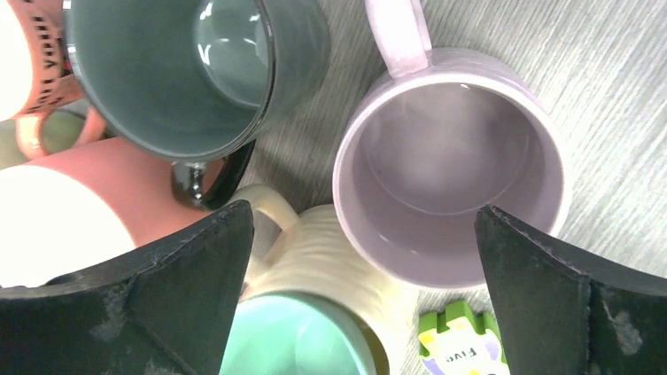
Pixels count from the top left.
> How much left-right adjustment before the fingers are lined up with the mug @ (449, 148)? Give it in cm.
Right by 5.0 centimetres.
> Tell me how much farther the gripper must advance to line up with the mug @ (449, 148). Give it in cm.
7.2 centimetres.
